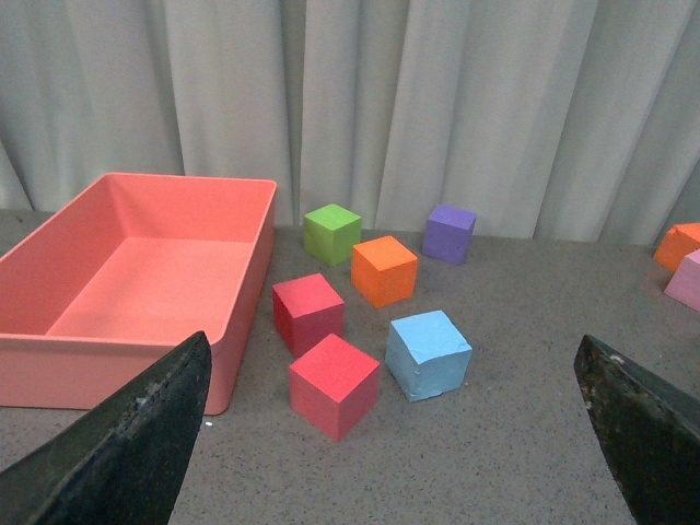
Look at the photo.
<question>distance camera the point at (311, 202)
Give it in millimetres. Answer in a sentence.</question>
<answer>Seen from the camera, the point at (311, 202) lies at a depth of 696 millimeters.</answer>
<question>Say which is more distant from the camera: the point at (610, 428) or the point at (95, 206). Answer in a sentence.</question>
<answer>Of the point at (610, 428) and the point at (95, 206), the one with the larger depth is the point at (95, 206).</answer>
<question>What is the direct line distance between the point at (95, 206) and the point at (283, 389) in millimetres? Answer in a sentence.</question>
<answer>The 3D distance between the point at (95, 206) and the point at (283, 389) comes to 366 millimeters.</answer>
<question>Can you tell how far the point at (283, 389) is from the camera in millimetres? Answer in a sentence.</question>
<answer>In camera coordinates, the point at (283, 389) has a depth of 439 millimeters.</answer>
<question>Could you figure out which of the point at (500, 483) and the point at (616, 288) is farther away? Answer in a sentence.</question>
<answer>Checking the point at (500, 483) against the point at (616, 288), the farther from the camera turns out to be the point at (616, 288).</answer>
